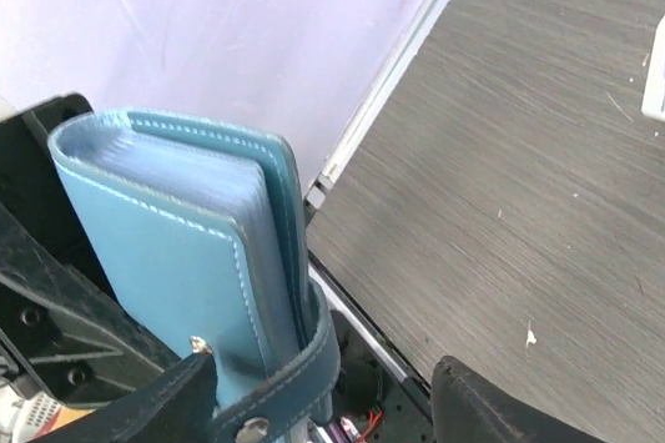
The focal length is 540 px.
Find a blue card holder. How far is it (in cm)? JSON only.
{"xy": [180, 182], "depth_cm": 12.9}
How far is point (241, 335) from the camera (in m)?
0.139
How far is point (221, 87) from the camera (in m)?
0.624
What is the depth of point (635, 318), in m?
0.409
